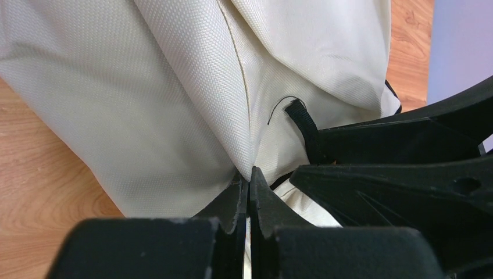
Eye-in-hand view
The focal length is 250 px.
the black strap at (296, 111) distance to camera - 154 mm
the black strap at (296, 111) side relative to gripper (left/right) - Right
